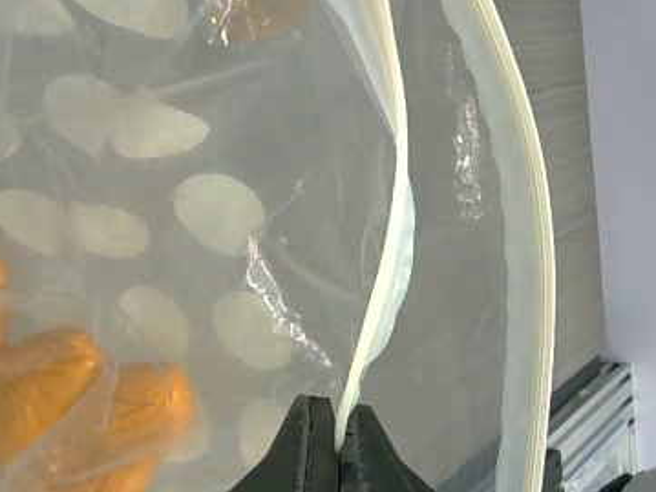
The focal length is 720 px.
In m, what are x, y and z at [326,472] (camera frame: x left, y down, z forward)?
(0.000, 0.032, 0.098)

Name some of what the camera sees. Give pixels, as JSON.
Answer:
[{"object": "zipper", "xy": [391, 246]}]

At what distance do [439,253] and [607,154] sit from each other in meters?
0.350

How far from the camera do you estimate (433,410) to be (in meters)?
0.563

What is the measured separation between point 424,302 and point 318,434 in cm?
44.7

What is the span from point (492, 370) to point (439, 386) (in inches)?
3.21

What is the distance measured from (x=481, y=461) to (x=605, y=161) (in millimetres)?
389

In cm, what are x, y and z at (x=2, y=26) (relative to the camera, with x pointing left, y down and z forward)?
(13.5, -9.1, 31.2)

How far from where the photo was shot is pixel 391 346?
52.3 centimetres

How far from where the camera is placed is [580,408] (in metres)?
0.762

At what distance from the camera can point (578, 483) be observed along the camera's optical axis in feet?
2.481

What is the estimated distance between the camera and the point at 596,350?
797 millimetres

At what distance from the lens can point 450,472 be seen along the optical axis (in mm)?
581

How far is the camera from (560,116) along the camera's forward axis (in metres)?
0.723

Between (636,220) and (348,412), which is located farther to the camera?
(636,220)

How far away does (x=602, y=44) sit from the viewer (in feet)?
2.574
